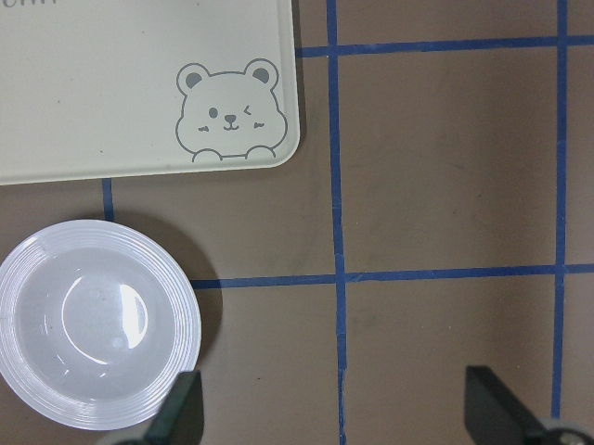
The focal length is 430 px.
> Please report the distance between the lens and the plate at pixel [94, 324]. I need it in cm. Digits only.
47
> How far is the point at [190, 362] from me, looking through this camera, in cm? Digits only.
46
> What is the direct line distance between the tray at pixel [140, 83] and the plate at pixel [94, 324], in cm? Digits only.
26
